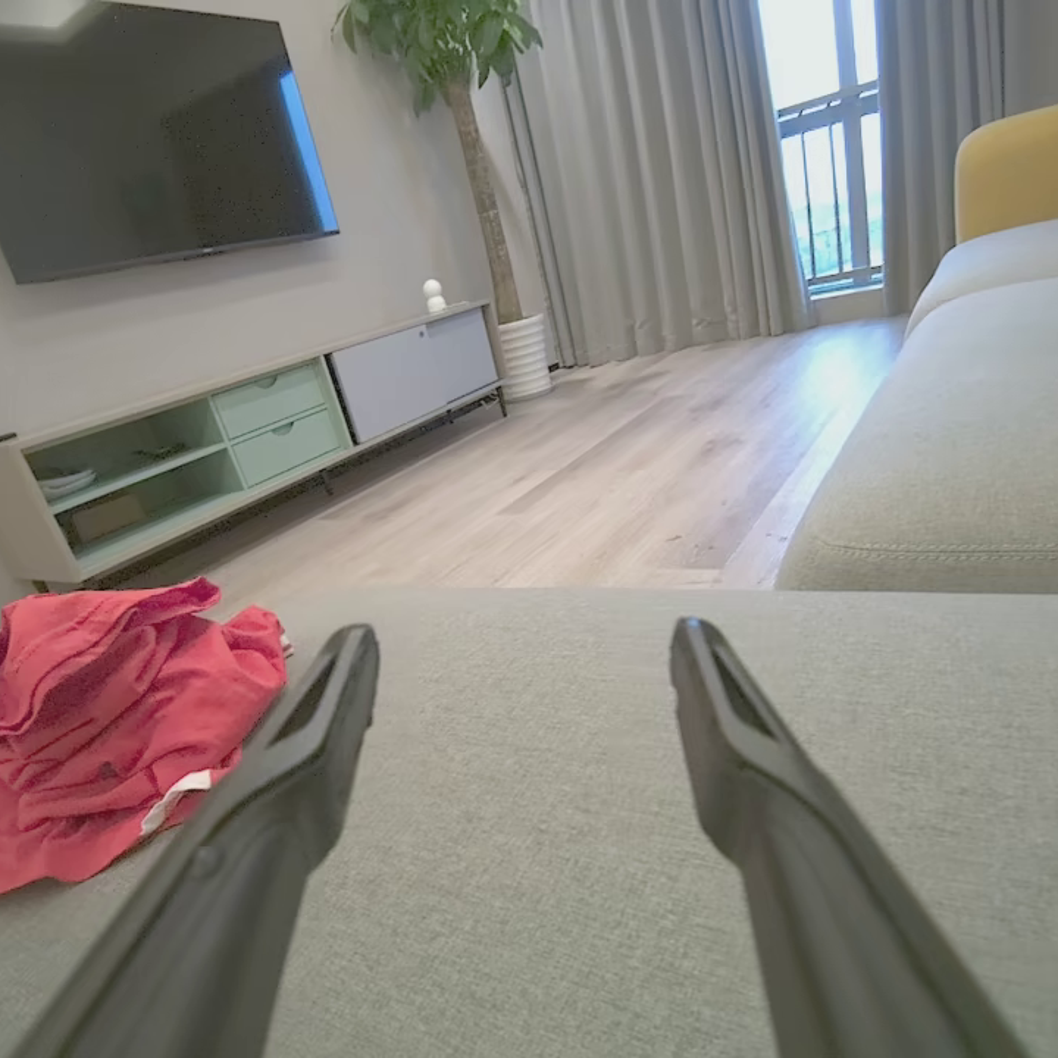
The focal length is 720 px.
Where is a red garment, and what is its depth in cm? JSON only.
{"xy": [118, 695], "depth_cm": 36.9}
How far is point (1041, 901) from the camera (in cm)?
20.1
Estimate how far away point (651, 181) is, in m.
3.485
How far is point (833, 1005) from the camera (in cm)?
6.0
